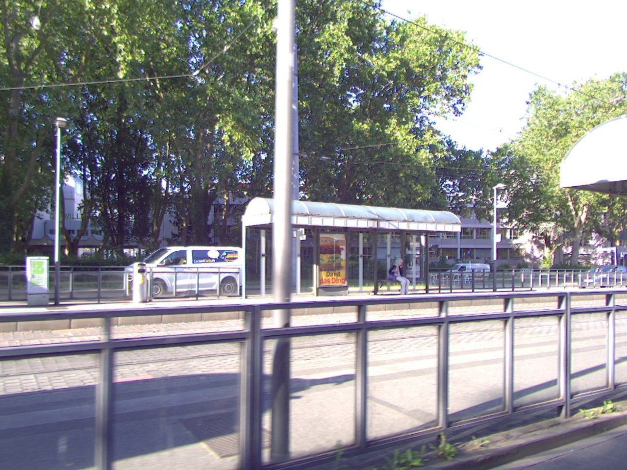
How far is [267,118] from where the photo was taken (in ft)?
8.56

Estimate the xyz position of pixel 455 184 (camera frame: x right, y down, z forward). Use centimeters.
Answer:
(1094, -381, 3909)

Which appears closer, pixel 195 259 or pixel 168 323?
pixel 168 323

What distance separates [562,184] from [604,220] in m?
66.7

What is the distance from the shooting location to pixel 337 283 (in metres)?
17.3

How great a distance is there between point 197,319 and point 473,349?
6.77 metres

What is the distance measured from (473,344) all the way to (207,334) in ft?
16.0

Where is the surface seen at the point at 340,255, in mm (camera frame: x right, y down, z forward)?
(949, 694, 17427)

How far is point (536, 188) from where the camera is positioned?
55.1 meters

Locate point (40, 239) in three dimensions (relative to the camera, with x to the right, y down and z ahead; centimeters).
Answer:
(-3933, 64, 6615)

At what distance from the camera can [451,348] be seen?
641cm

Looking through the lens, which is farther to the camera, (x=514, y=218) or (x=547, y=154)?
(x=514, y=218)

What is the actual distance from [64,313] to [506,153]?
170 feet

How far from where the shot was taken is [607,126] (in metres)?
6.66

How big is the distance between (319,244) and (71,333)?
959cm

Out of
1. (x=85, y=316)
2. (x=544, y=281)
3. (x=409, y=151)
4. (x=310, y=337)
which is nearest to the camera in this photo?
(x=310, y=337)

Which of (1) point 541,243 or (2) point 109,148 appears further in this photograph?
(1) point 541,243

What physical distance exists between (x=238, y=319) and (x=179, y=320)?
1371 millimetres

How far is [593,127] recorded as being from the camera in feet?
22.2

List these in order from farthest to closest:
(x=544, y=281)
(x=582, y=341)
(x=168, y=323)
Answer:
(x=544, y=281)
(x=168, y=323)
(x=582, y=341)

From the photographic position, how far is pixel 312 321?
11376mm

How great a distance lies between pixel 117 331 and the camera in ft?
30.1

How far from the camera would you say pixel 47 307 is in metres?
10.00
